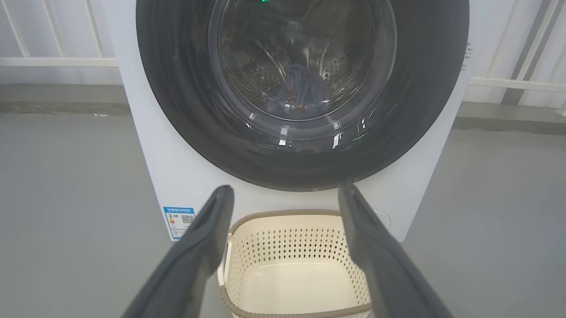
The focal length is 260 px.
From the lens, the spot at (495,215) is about 74cm away.
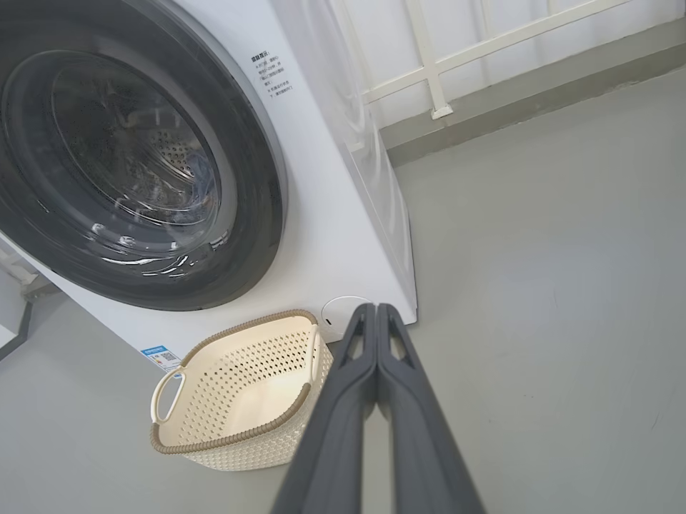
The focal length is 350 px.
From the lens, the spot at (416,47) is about 107cm away.
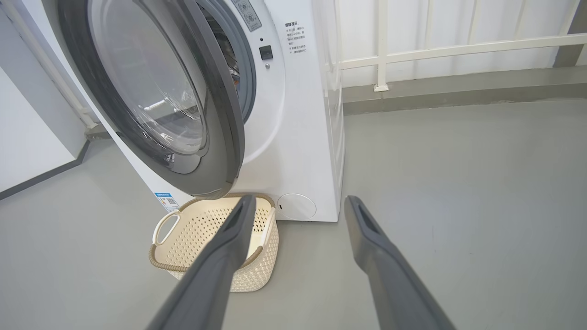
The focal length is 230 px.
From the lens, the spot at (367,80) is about 118cm away.
